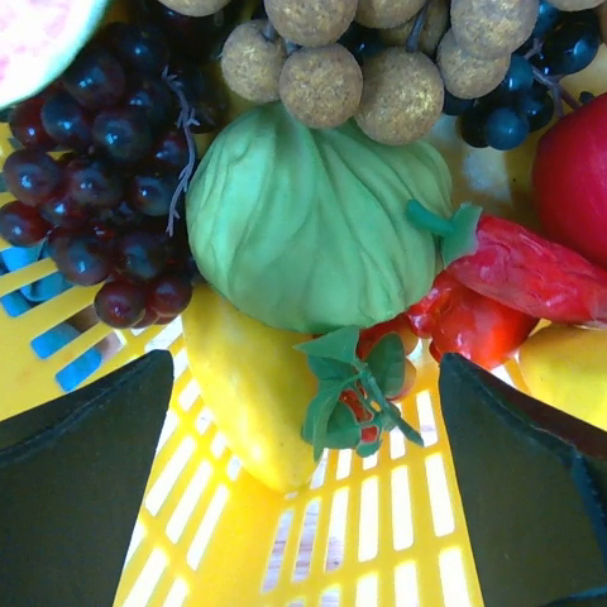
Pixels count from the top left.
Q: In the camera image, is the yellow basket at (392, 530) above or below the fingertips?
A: below
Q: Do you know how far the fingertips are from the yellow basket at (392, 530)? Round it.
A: approximately 9 cm
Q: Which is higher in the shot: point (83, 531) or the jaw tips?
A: the jaw tips
